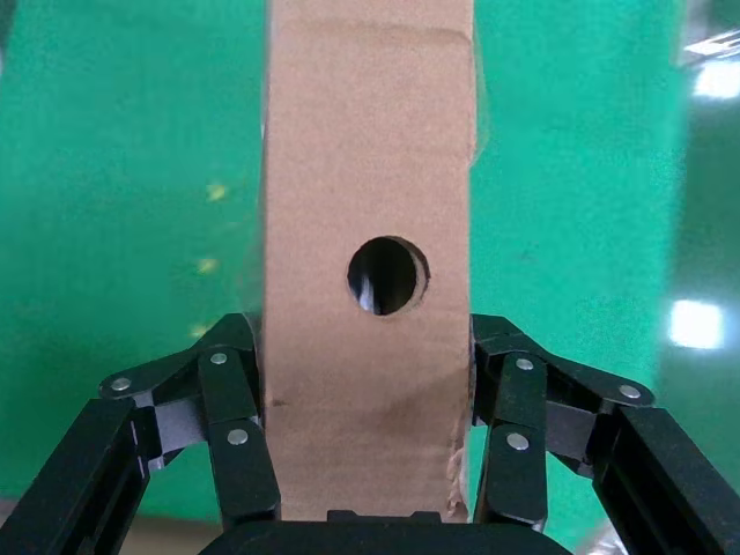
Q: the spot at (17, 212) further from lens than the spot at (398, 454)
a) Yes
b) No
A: a
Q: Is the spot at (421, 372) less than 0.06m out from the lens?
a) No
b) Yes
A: a
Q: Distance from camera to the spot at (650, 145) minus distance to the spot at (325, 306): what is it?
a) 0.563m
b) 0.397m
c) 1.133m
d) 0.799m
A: b
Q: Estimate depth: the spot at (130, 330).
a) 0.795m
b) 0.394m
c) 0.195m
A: b
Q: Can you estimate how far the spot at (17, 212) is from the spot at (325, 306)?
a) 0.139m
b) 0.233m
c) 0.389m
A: c
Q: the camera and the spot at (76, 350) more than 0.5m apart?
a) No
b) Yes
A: a
